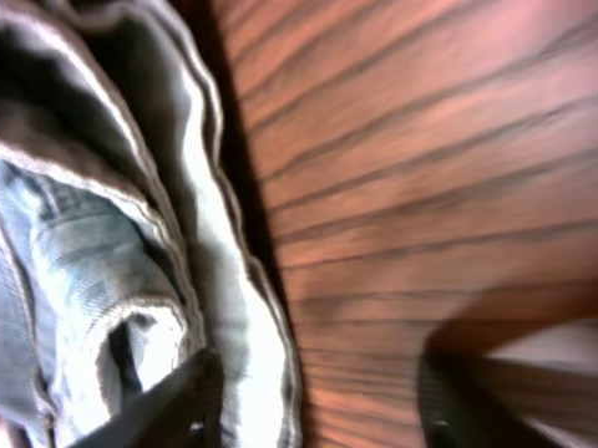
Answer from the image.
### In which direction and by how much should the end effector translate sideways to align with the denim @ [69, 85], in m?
0.059 meters to the left.

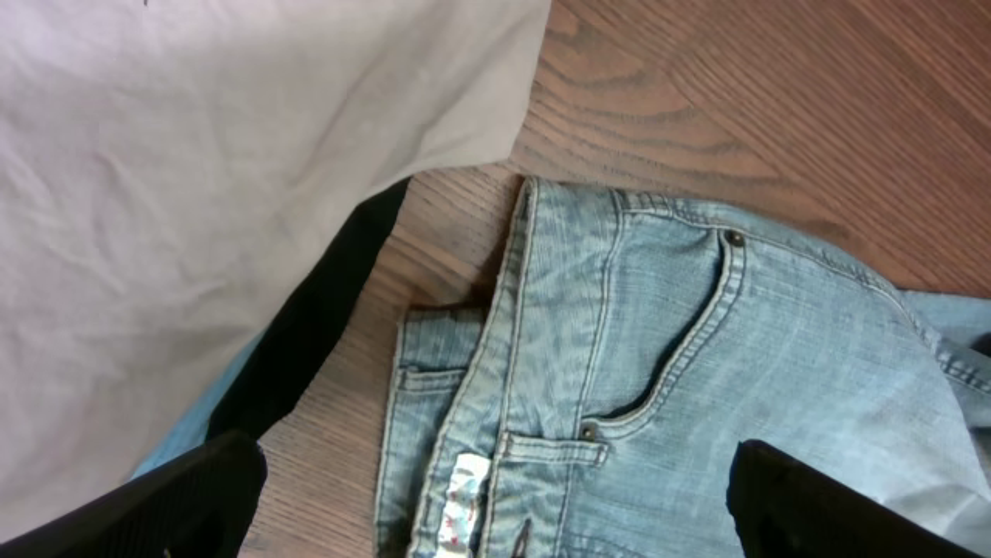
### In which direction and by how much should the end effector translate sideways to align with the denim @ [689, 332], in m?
0.089 meters to the right.

